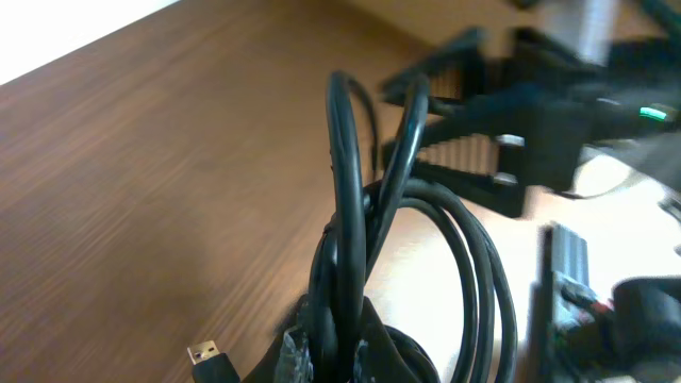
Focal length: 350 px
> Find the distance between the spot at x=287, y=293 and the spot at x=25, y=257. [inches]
10.0 inches
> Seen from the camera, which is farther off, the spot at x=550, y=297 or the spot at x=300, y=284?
the spot at x=550, y=297
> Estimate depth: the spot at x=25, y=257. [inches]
12.9 inches
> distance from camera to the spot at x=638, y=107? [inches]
6.6 inches
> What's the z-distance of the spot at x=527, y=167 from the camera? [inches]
6.2 inches
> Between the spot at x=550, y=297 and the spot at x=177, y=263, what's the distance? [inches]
18.4 inches
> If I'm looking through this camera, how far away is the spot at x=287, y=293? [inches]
14.9 inches
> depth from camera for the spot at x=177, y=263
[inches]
14.4 inches
